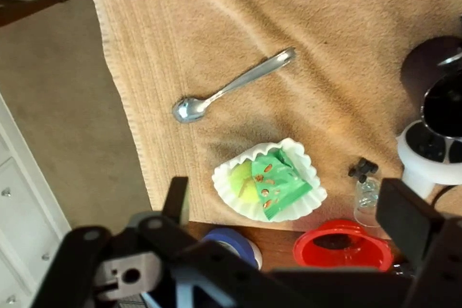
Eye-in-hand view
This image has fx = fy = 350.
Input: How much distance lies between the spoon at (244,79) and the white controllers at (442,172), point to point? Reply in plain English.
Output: They're about 261 mm apart.
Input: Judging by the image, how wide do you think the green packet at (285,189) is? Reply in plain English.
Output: The green packet at (285,189): about 66 mm.
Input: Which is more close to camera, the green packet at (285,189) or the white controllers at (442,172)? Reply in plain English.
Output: The white controllers sits closer.
